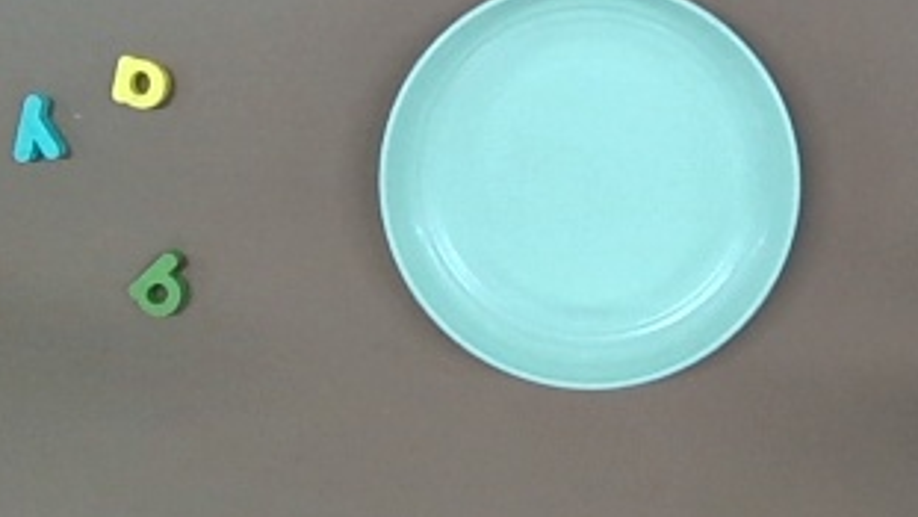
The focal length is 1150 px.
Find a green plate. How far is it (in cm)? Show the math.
Location: (591, 184)
Edges: (379, 183), (801, 183)
Apparent size = 801 - 379 = 422 px
True size: about 20.1 cm
Depth = focal length * true size / apparent size = 1150 * 20.1 / 422 = 54.8 cm
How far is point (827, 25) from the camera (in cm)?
54.8
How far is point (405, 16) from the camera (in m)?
0.556
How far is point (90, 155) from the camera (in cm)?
57.5
